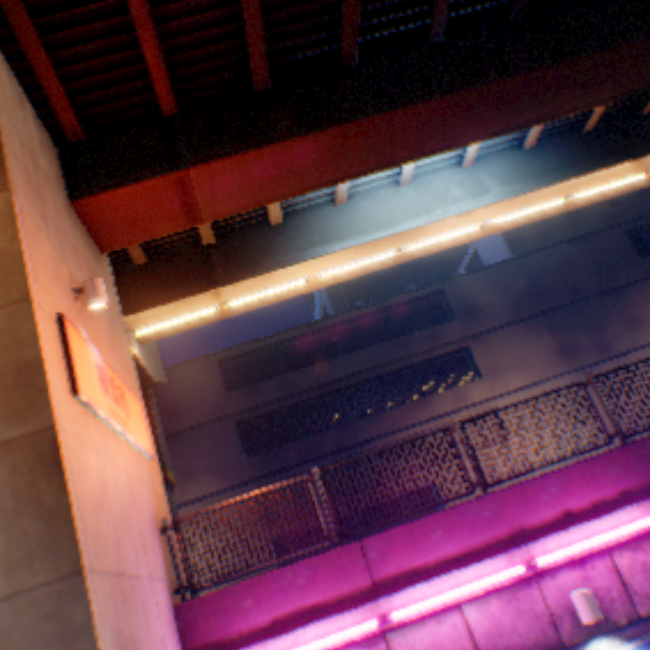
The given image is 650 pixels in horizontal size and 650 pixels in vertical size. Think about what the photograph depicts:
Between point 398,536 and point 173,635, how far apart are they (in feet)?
11.7

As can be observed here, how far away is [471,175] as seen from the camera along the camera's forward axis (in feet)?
62.8

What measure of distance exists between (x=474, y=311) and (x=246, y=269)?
62.7 feet

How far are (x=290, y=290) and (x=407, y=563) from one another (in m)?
9.62

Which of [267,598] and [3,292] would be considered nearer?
[3,292]

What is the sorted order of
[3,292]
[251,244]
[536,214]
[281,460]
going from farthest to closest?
[281,460]
[536,214]
[251,244]
[3,292]

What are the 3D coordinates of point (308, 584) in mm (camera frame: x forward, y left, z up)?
(11376, 258, -3826)

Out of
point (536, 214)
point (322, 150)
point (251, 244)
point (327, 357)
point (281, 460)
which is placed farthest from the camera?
point (327, 357)

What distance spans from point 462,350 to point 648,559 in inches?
938

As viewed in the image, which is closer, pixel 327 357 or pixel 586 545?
pixel 586 545

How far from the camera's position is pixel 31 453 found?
7698mm

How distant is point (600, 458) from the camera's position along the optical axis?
12.1 metres

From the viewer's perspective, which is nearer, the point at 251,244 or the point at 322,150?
the point at 322,150

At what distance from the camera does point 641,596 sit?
1135 centimetres

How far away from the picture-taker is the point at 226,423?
3306 centimetres

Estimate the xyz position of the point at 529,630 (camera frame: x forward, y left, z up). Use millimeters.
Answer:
(11184, -2947, -4372)

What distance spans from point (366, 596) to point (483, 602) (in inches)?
67.7

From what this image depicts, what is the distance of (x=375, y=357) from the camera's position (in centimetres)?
3418

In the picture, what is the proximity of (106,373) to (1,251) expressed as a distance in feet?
9.61

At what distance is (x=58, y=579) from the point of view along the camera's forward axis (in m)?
7.31

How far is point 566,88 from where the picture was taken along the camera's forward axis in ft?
48.2

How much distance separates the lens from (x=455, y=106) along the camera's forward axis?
13.9m

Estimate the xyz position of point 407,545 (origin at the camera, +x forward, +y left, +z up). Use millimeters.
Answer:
(11583, -1243, -3305)
